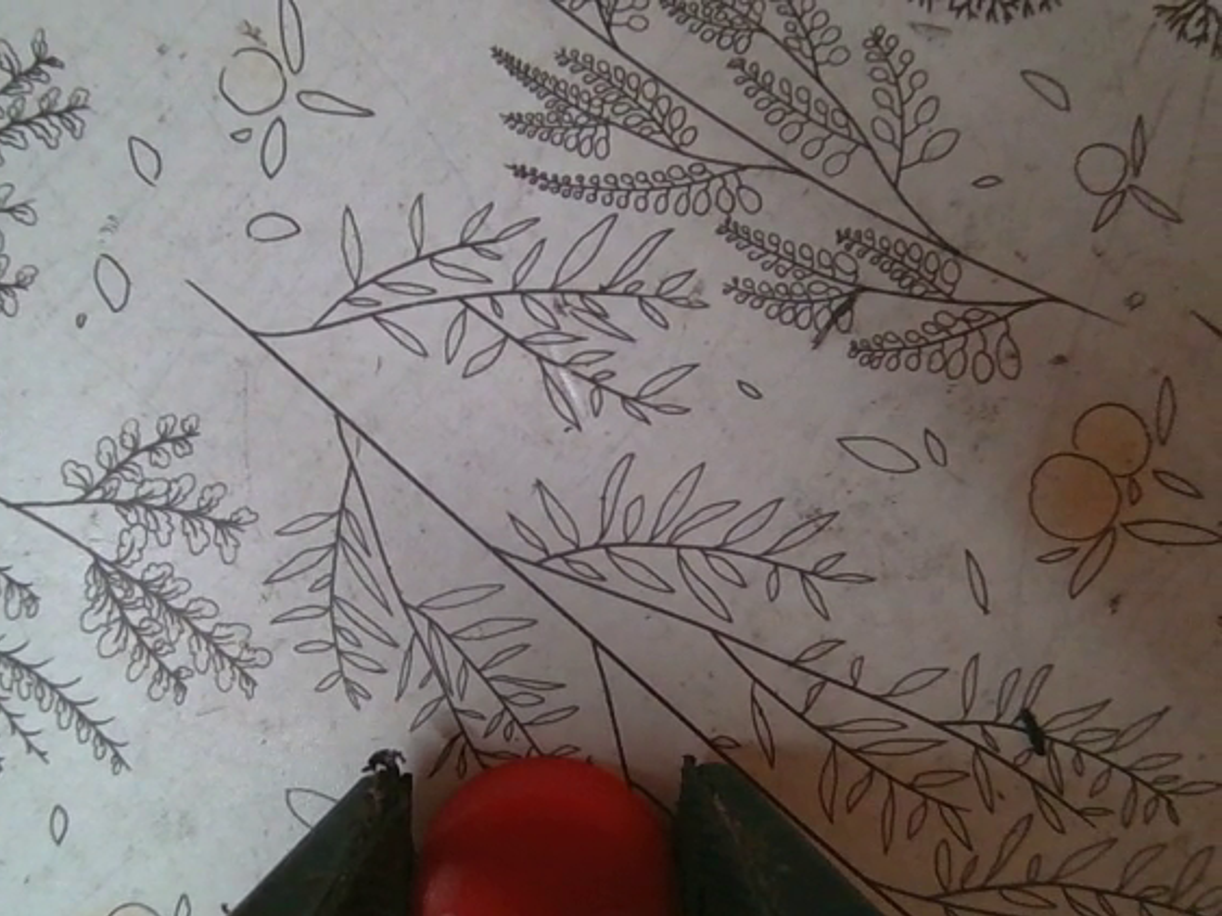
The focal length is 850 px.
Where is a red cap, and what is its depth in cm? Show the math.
Pixel: (543, 912)
Edge pixels: (415, 899), (676, 899)
Span in the image = 676 − 415 = 261 px
True span ≈ 2.7 cm
Depth = focal length × true span ÷ span in the image = 850 × 2.7 ÷ 261 = 8.8 cm
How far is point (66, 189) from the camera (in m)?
0.102
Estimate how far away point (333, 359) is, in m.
0.100
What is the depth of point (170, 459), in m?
0.101
